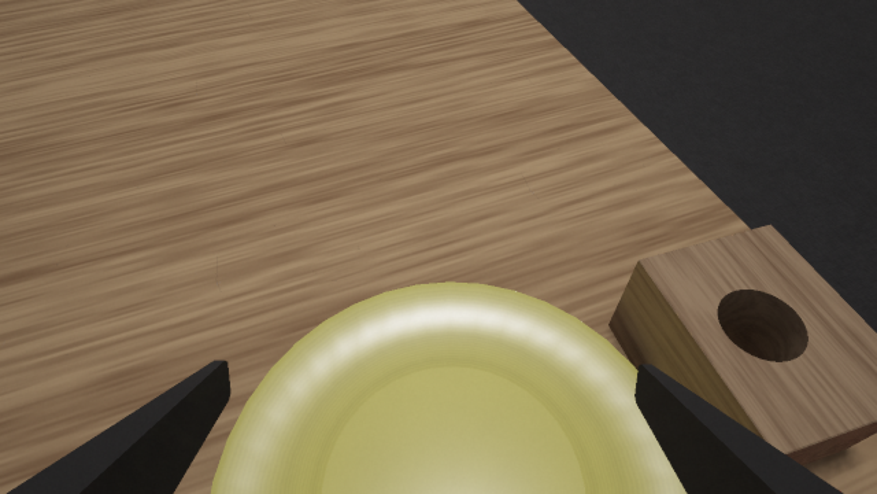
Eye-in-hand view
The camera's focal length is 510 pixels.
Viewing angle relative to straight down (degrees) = 39
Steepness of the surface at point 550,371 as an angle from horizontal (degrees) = 20
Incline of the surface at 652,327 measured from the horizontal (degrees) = 90
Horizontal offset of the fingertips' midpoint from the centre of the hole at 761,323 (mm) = 143
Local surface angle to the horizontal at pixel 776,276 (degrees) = 0
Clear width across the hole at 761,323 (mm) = 34
